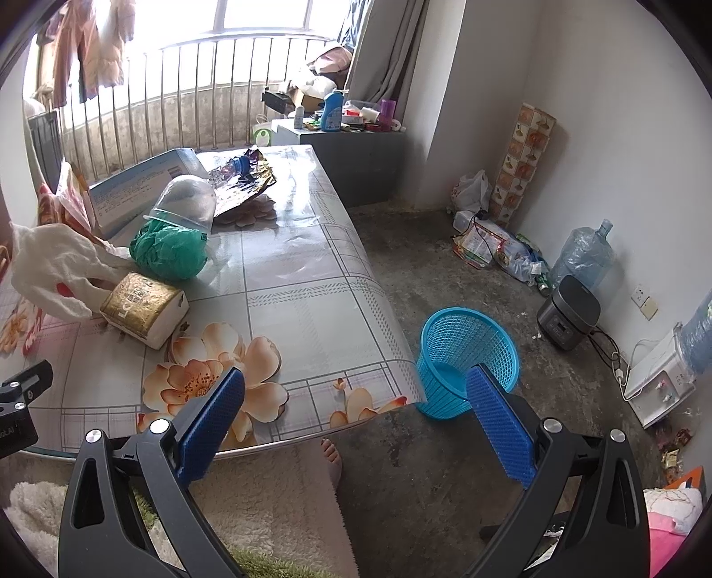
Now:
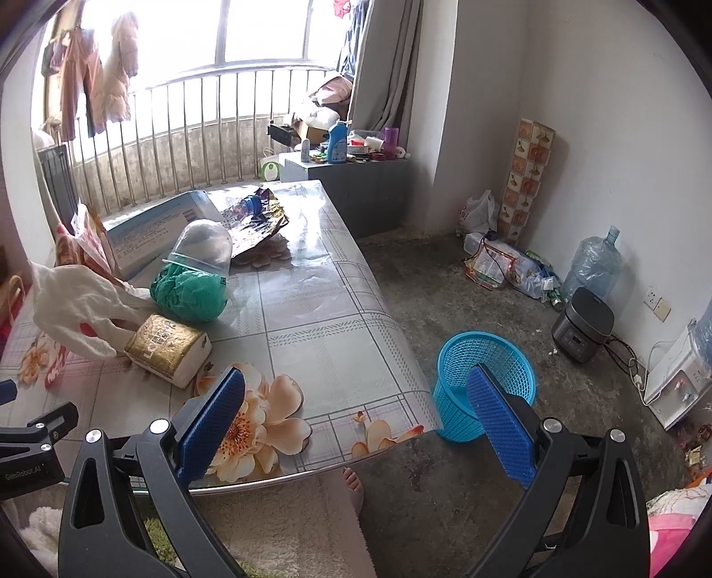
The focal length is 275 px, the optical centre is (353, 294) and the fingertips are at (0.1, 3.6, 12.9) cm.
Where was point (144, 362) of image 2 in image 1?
[119, 322]
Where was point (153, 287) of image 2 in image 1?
[132, 245]
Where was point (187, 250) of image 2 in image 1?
[169, 207]
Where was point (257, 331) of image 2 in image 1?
[237, 290]
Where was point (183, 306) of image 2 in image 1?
[162, 263]
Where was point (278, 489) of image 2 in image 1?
[252, 459]
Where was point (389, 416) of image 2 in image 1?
[371, 384]
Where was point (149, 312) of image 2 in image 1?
[128, 270]
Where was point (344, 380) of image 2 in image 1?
[325, 344]
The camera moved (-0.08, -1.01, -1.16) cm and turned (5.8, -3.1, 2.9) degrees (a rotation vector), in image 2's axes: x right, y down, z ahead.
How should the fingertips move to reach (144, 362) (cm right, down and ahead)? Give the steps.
Same point in image 1: (119, 322)
Lens distortion: too large to triangulate
Estimated depth ≈ 18.6 cm
Right of the camera ≈ -18.5 cm
Down from the camera ≈ 6.1 cm
From the fingertips = (right, down, depth) − fingertips = (-18.5, 6.1, 18.6) − (0.1, 3.6, 12.9) = (-18.6, 2.5, 5.7) cm
Is that point where the fingertips would close? no
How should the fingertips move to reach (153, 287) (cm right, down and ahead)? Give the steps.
Same point in image 1: (132, 245)
Lens distortion: too large to triangulate
Estimated depth ≈ 24.1 cm
Right of the camera ≈ -21.8 cm
Down from the camera ≈ -0.7 cm
From the fingertips = (right, down, depth) − fingertips = (-21.8, -0.7, 24.1) − (0.1, 3.6, 12.9) = (-21.9, -4.3, 11.2) cm
Is that point where the fingertips would close? no
